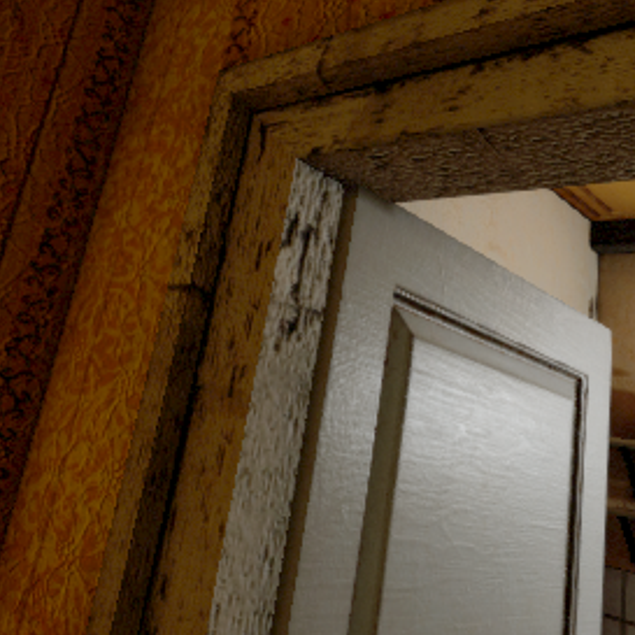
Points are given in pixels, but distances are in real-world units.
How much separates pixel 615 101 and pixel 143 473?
0.85m

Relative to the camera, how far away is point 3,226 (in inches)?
56.5

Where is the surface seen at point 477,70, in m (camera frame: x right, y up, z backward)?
(0.22, 0.34, -1.00)

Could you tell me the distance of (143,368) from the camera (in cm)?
134

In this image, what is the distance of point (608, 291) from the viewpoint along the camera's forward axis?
3.60 m

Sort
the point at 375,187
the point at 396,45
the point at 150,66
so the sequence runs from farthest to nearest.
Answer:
the point at 150,66, the point at 375,187, the point at 396,45

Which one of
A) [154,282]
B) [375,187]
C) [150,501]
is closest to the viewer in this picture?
[150,501]

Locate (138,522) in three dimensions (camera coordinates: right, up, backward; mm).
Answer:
(-273, -295, -1176)

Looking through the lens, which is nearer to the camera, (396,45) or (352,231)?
(396,45)

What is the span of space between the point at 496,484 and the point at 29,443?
938 mm

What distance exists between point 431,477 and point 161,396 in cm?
53

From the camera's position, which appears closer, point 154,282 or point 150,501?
point 150,501

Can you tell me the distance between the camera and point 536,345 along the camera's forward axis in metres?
1.75

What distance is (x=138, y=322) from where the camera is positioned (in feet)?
4.54

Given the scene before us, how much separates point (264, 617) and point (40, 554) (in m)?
0.47

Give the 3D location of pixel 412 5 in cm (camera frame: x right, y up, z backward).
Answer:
(15, 49, -112)

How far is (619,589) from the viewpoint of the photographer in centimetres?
335

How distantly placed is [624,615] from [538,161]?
9.15 ft

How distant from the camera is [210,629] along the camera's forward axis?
1094 mm

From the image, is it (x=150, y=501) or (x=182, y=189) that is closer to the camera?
(x=150, y=501)

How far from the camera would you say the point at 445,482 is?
1471 mm

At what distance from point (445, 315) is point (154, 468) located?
2.06 feet

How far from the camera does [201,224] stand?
125 centimetres
